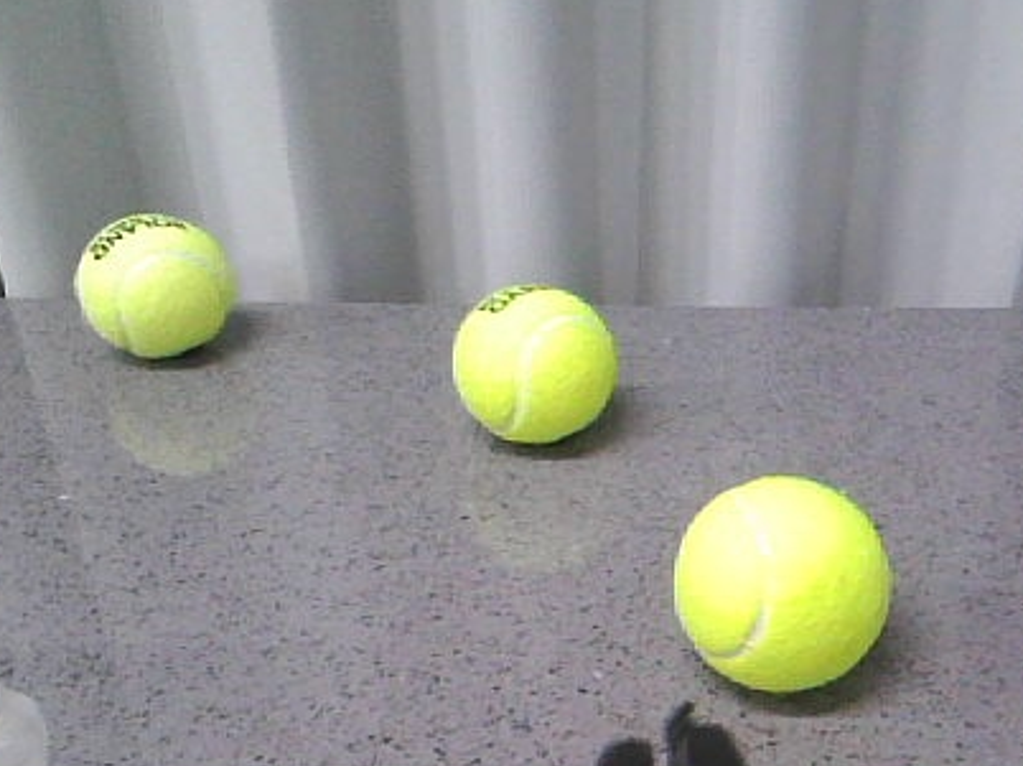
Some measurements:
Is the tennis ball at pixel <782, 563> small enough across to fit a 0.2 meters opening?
Yes
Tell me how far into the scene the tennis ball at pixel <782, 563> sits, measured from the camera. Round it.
0.36 meters
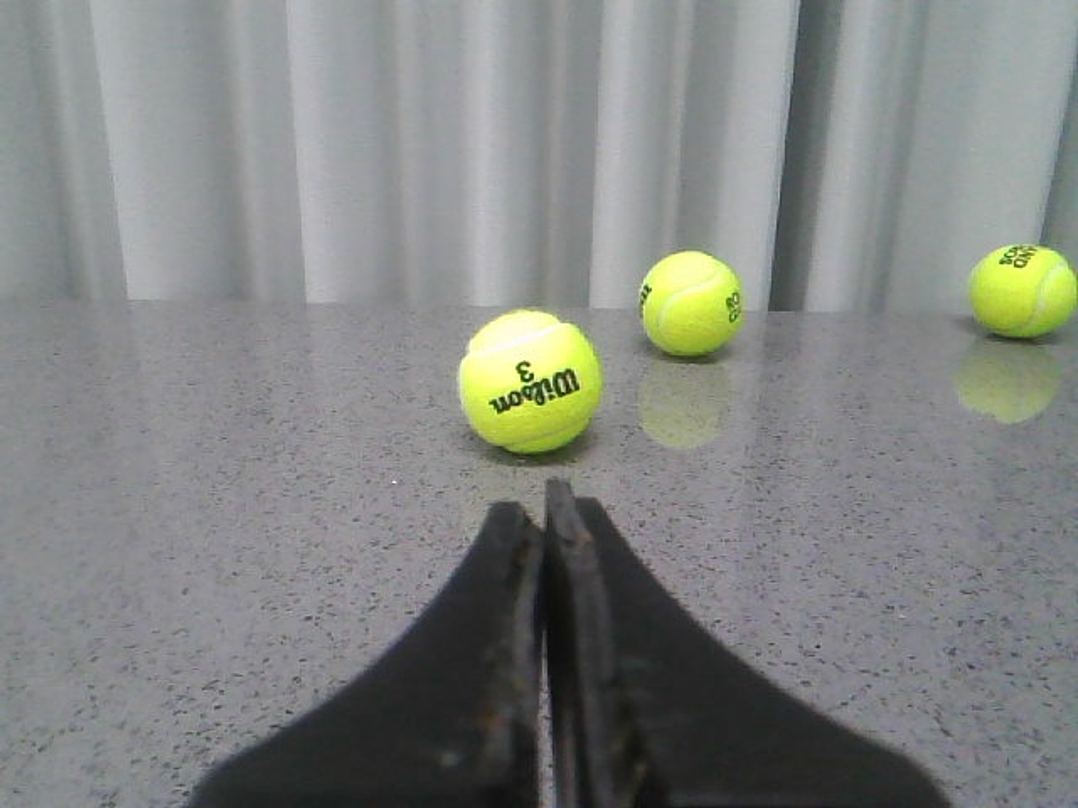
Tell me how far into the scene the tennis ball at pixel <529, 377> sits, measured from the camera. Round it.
0.36 meters
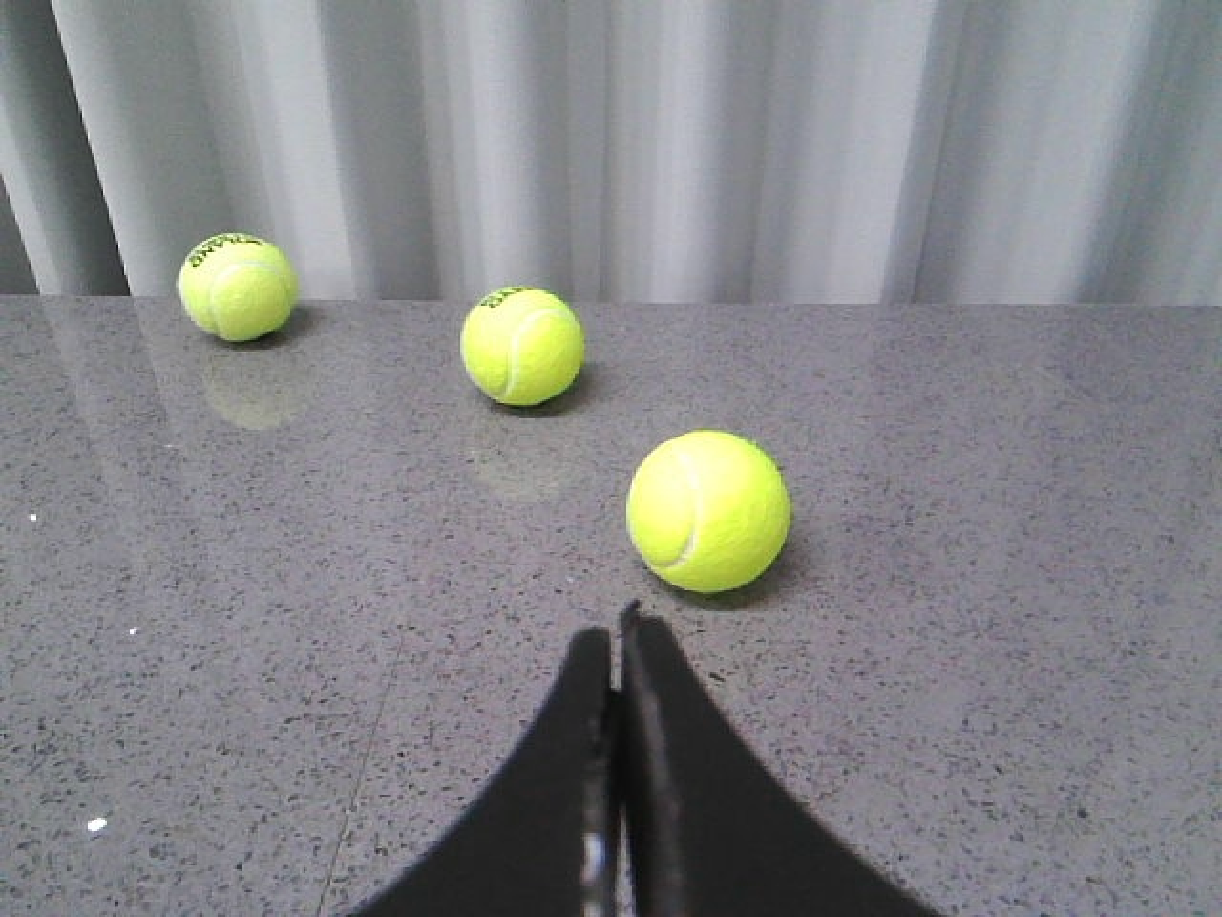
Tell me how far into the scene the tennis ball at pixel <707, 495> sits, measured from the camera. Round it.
0.36 meters
